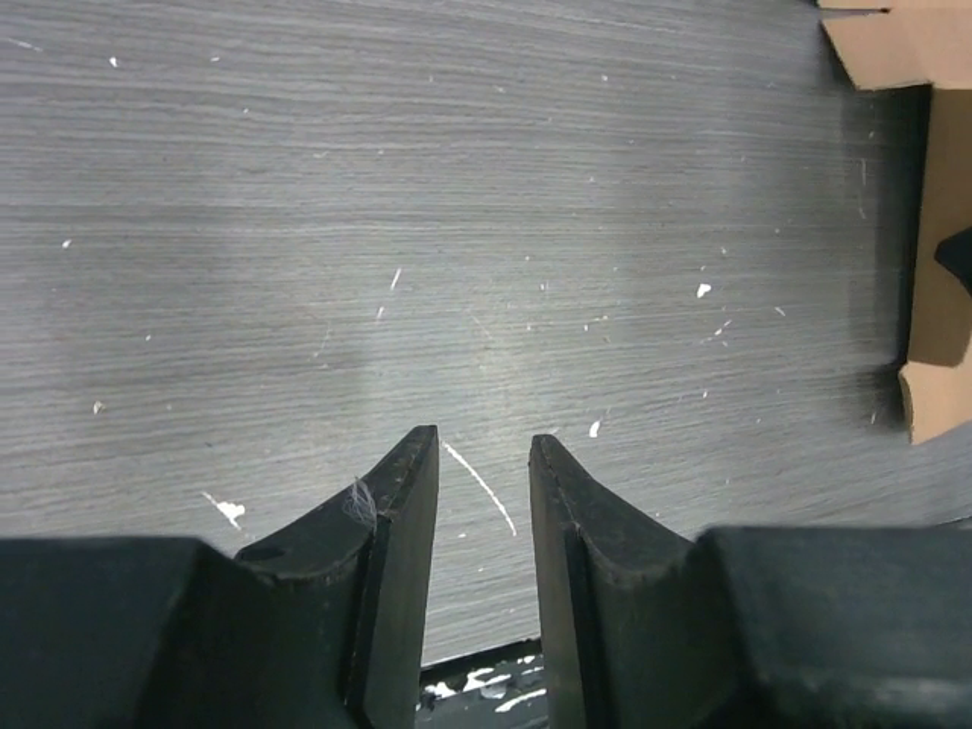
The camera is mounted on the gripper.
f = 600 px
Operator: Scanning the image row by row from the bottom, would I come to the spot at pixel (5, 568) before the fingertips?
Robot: Yes.
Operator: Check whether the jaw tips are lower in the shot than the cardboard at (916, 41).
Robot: Yes.
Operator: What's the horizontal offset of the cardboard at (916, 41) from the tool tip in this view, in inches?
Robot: right: 10.8
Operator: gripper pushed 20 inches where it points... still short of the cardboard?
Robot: No.
